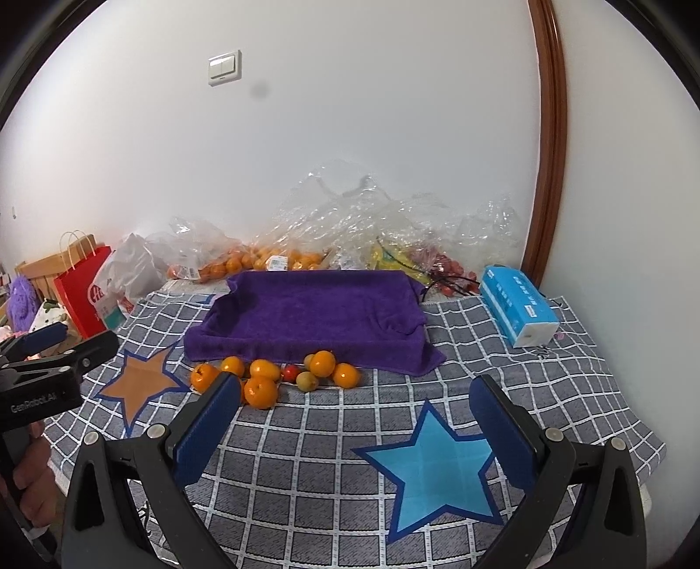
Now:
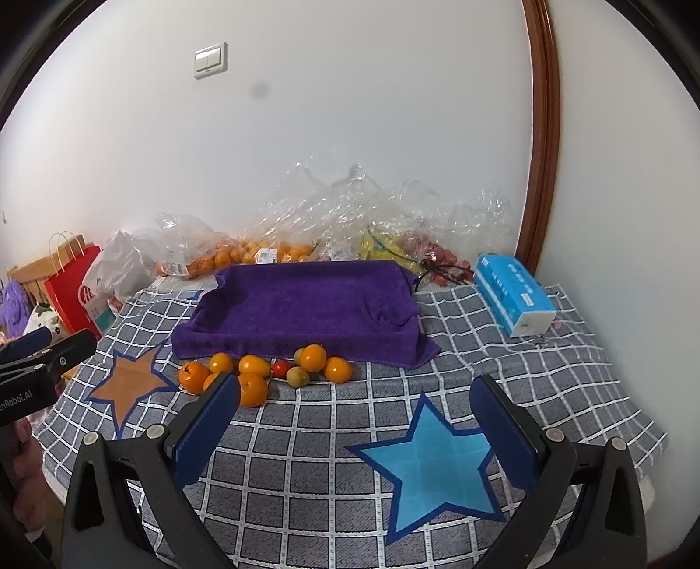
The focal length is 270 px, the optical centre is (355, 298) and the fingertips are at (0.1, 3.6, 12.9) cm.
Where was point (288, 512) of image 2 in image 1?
[294, 510]
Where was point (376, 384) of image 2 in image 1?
[382, 391]
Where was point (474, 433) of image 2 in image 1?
[475, 439]
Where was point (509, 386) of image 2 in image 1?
[510, 395]
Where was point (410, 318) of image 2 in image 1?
[416, 327]
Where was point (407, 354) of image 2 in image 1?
[413, 362]
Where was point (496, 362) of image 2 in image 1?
[498, 371]
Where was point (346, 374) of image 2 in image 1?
[354, 380]
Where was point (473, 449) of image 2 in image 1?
[474, 454]
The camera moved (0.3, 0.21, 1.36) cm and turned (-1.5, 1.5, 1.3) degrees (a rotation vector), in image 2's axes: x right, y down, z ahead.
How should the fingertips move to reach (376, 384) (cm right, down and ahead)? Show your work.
Match in image 1: (382, 391)
Lens distortion: small
Corrected for the turn = (382, 391) rotated by (1.5, -1.5, -1.3) degrees = (377, 382)
Parallax in y = 382 - 384 = -2 px, too small to triangulate
Depth by eye ≈ 30.4 cm
Right of the camera ≈ 2.4 cm
Down from the camera ≈ 10.2 cm
From the fingertips = (right, down, depth) - fingertips = (2.4, 10.2, 30.4) - (0.1, 3.6, 12.9) = (2.3, 6.6, 17.5) cm
Between the fingers? no
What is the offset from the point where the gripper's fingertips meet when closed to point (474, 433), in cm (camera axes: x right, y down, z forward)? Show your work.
Match in image 1: (475, 439)
Lens distortion: too large to triangulate
Depth by eye ≈ 24.7 cm
Right of the camera ≈ 12.9 cm
Down from the camera ≈ 14.7 cm
From the fingertips = (right, down, depth) - fingertips = (12.9, 14.7, 24.7) - (0.1, 3.6, 12.9) = (12.8, 11.1, 11.8) cm
Between the fingers? no
